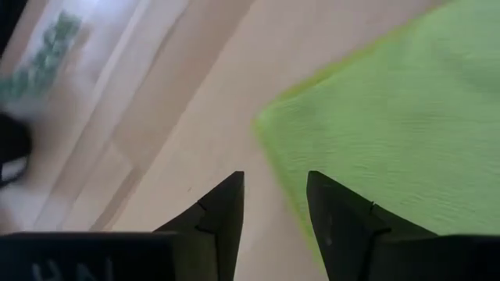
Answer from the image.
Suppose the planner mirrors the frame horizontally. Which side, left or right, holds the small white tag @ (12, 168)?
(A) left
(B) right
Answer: (B) right
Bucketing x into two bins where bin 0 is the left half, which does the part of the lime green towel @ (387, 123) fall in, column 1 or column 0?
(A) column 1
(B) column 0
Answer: (A) column 1
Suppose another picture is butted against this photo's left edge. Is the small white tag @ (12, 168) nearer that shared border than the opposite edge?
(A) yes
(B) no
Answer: (A) yes
